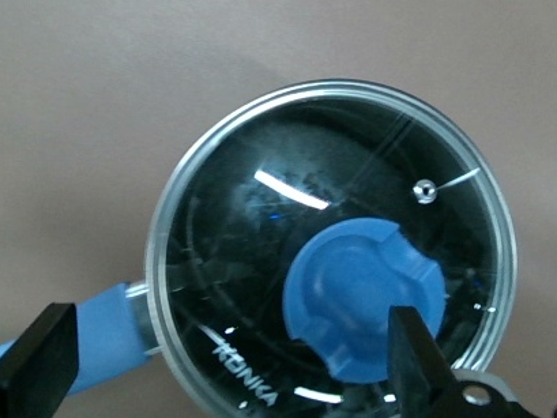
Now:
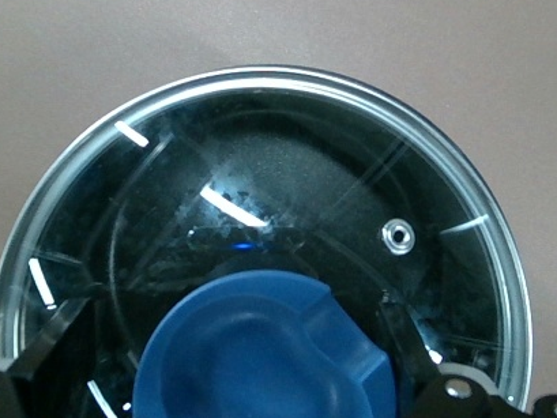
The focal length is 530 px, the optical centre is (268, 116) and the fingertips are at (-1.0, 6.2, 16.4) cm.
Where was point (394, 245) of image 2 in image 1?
[423, 197]
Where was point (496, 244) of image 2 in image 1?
[486, 188]
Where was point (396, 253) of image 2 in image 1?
[425, 202]
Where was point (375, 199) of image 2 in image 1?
[390, 167]
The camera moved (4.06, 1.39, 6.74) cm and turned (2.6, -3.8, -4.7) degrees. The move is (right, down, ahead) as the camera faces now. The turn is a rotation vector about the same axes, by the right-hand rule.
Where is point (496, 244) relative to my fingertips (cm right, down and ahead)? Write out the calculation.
In image 1: (486, 188)
Lens distortion: small
With the camera's turn undone = (486, 188) rotated by (-2.6, 3.8, 4.7) degrees = (522, 235)
Shift in x = 522 - 496 = 26 px
Pixels from centre = 522 - 268 = 254 px
Depth = (focal length * move right - pixels from centre * move ahead) / shift = (530 * 4.06 - 254 * 6.74) / 26 = (2151.8 - 1711.96) / 26 = 439.84 / 26 = 16.9 cm
Right of the camera = (x - centre x) * depth / focal length = (496 - 268) * 16.9 / 530 = 7.3 cm
Down from the camera = (y - centre y) * depth / focal length = (244 - 116) * 16.9 / 530 = 4.1 cm
Offset = (right, down, depth) - fingertips = (7.3, 4.1, 16.9) - (-1.0, 6.2, 16.4) = (8.3, -2.1, 0.5) cm
If I closed now, would that point be between the fingertips? no
